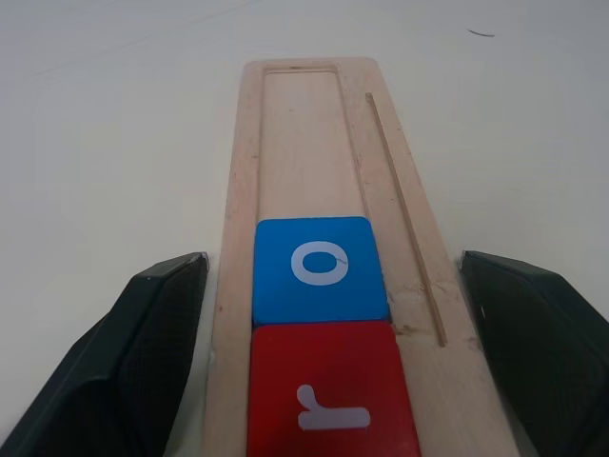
### Quick sanity check: the pale wooden tray at column 305, row 143 more than 9 cm out from the camera? Yes or no?
Yes.

### Judging by depth only, is point column 430, row 391 nearer to the viewer than point column 403, row 210? Yes or no?
Yes.

### For this image, is the camera closer to point column 301, row 69 or not, when compared with point column 278, row 263? Yes or no?
No.

